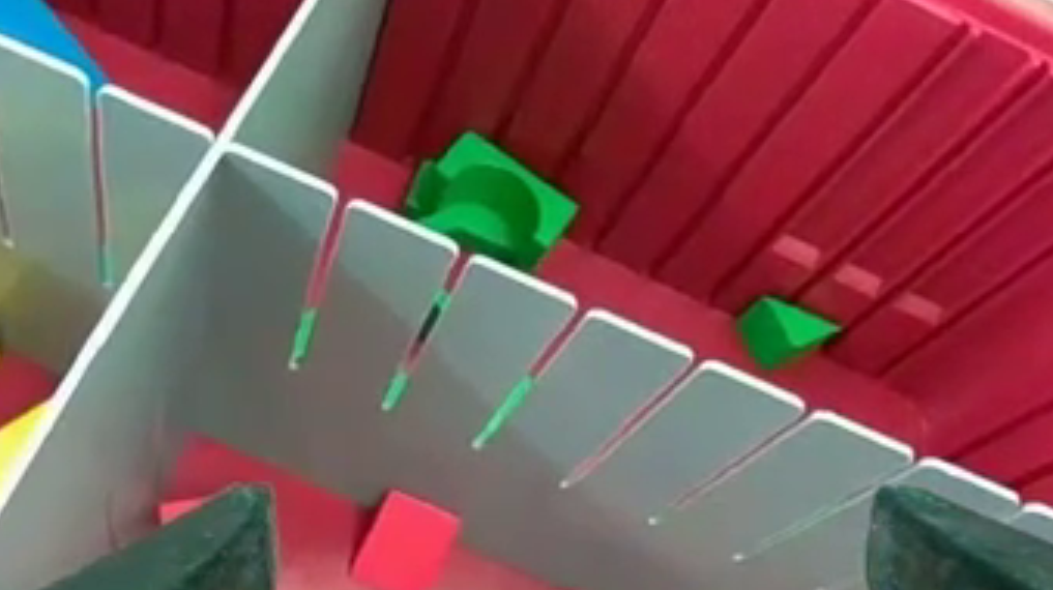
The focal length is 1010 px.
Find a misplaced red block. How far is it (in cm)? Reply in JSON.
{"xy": [408, 535], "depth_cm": 38.5}
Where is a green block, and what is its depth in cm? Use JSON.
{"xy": [486, 203], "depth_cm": 45.4}
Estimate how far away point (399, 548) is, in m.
0.39
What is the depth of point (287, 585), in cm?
38.4
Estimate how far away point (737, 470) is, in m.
0.29
